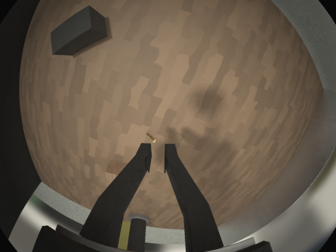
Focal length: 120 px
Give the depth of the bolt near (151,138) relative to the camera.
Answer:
25.0 cm
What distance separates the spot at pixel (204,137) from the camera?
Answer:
26.1 cm
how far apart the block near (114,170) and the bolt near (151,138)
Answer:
12.2 cm
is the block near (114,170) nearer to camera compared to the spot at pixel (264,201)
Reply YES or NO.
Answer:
YES
